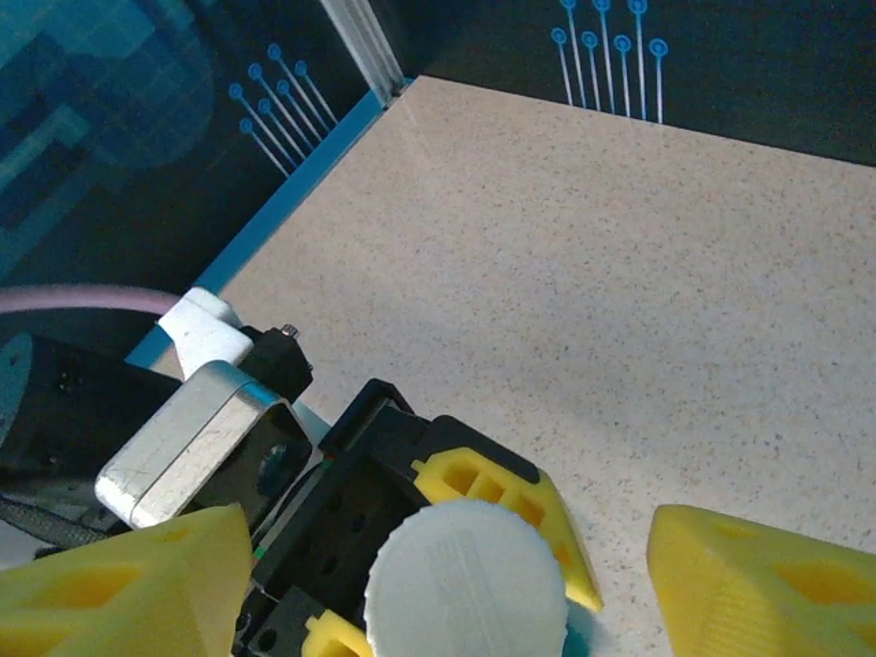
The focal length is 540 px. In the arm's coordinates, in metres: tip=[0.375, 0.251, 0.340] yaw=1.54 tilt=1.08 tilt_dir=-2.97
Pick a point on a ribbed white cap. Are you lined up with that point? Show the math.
Ribbed white cap: pixel (467, 582)
Going straight down, the gripper lands at: (481, 554)
Gap right in the image ≈ -0.003 m
Gap up in the image ≈ -0.005 m
Image right, in the arm's axes = (cos(yaw), sin(yaw)) = (cos(1.54), sin(1.54)) = (0.031, 1.000)
Image up, in the arm's axes = (-sin(yaw), cos(yaw)) = (-1.000, 0.031)
Move = gap right · image right + gap up · image up = -0.003 · (0.031, 1.000) + (-0.005) · (-1.000, 0.031) = (0.005, -0.003) m
Goal = tip + move = (0.375, 0.251) + (0.005, -0.003) = (0.380, 0.248) m
Distance to move = √(0.005² + (-0.003)²) = 0.006 m
Lined up (within 0.02 m)? 0.006 < 0.02, so yes
